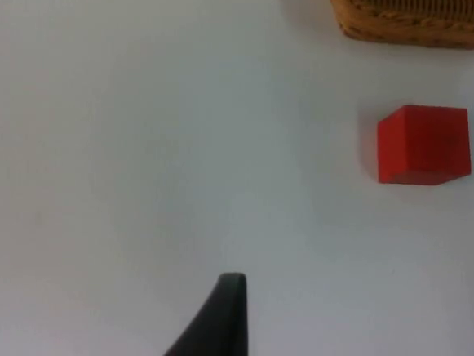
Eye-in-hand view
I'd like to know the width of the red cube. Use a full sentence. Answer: The span of the red cube from edge to edge is 6.7cm.
